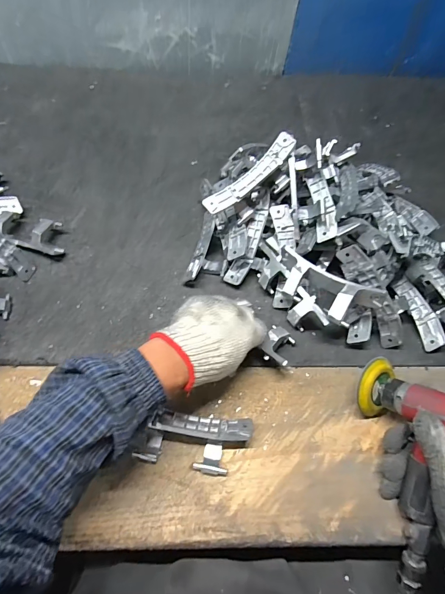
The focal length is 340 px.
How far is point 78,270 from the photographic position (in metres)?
0.552

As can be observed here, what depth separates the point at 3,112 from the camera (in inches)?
30.32

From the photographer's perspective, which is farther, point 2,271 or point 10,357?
point 2,271

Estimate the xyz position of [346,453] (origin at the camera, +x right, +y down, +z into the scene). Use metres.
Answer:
(0.149, 0.188, 0.411)

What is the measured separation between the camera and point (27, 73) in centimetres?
86.6

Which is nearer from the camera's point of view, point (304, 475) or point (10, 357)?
point (304, 475)

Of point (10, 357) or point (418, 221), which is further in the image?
point (418, 221)

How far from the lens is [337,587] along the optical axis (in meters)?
0.415

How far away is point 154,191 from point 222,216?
17.7 centimetres

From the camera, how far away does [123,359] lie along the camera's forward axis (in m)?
0.330

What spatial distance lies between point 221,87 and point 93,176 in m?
0.426

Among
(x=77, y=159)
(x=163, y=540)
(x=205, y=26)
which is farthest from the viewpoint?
(x=205, y=26)

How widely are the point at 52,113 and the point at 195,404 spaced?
2.432 ft

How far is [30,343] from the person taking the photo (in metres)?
0.481

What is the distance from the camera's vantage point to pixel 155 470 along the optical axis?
40.0cm

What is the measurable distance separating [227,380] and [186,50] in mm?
870

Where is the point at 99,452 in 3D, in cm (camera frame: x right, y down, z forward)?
(-10.7, 13.5, 29.8)

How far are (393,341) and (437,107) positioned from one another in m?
0.704

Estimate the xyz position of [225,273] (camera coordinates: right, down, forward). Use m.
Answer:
(0.005, -0.038, 0.534)

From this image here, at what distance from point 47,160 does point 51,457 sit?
2.040 feet

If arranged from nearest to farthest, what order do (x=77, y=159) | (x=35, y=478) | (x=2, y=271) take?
(x=35, y=478) < (x=2, y=271) < (x=77, y=159)

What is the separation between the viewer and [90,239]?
1.916 ft

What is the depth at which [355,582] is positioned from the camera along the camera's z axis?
16.45 inches
